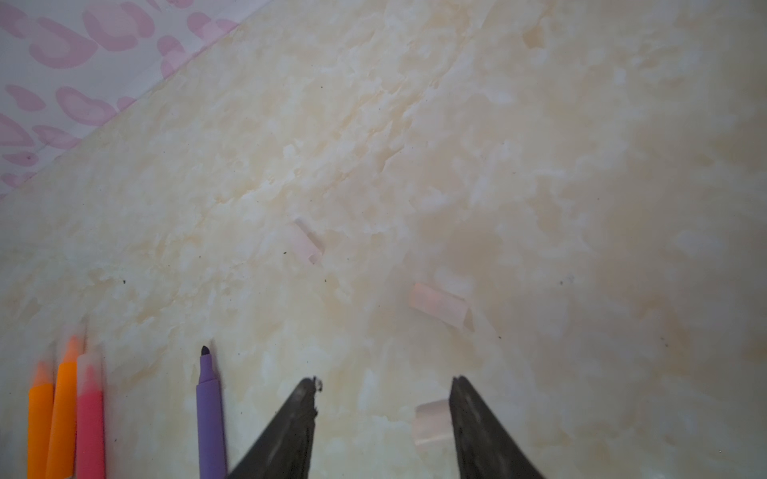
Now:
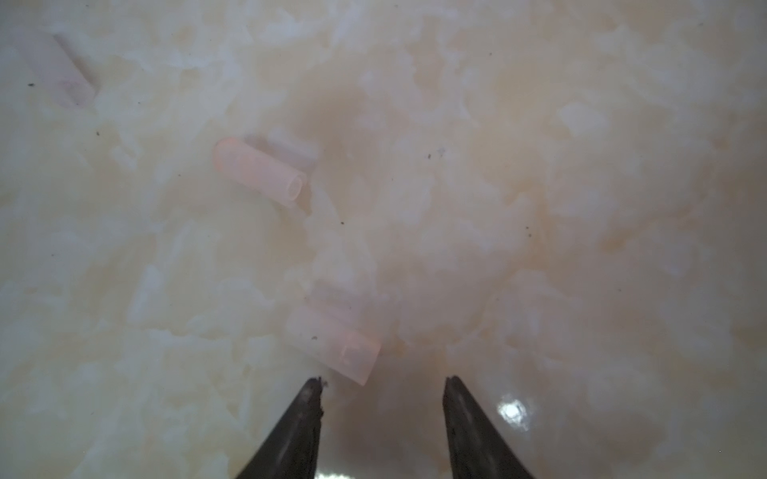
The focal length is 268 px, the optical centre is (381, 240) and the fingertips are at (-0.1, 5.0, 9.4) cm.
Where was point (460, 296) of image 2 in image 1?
[611, 397]
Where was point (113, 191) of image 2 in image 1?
[338, 318]
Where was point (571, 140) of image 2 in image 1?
[688, 262]
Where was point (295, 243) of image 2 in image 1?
[466, 353]
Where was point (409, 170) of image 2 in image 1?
[546, 294]
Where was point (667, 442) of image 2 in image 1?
out of view
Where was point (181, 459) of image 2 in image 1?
out of view
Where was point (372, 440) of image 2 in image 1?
out of view
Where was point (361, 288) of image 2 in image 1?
[523, 388]
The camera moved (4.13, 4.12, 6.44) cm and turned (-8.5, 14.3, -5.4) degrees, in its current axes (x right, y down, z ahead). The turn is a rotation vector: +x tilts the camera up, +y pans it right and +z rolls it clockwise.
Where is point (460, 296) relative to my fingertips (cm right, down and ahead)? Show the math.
In image 1: (611, 397)
Lens distortion: small, but non-square pixels can throw off triangulation
Estimated depth ≈ 11.0 cm
Right of the camera = (x − centre x) × depth / focal length = (460 − 381) × 11.0 / 268 = 3.2 cm
Down from the camera = (y − centre y) × depth / focal length = (296 − 240) × 11.0 / 268 = 2.3 cm
Offset = (right, down, depth) − fingertips = (3.2, 2.3, 11.0) − (-0.1, 5.0, 9.4) = (3.3, -2.7, 1.6) cm
Would closing now pinch that exact spot? no
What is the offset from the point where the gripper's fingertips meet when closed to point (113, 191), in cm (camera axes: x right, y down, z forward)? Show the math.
In image 1: (338, 318)
Lens distortion: small
Corrected for the turn = (338, 318) rotated by (8.5, -14.3, 5.4) degrees = (262, 273)
Shift in x = 262 − 113 = 149 px
Pixels from centre = 262 − 381 = -119 px
Depth = (focal length × move right − pixels from centre × move ahead) / shift = (268 × 4.13 − (-119) × 6.44) / 149 = (1106.84 − (-766.36)) / 149 = 1873.2 / 149 = 12.6 cm
Right of the camera = (x − centre x) × depth / focal length = (113 − 381) × 12.6 / 268 = -12.6 cm
Down from the camera = (y − centre y) × depth / focal length = (191 − 240) × 12.6 / 268 = -2.3 cm
Offset = (right, down, depth) − fingertips = (-12.6, -2.3, 12.6) − (-0.1, 5.0, 9.4) = (-12.5, -7.3, 3.2) cm
Would closing now pinch that exact spot? no
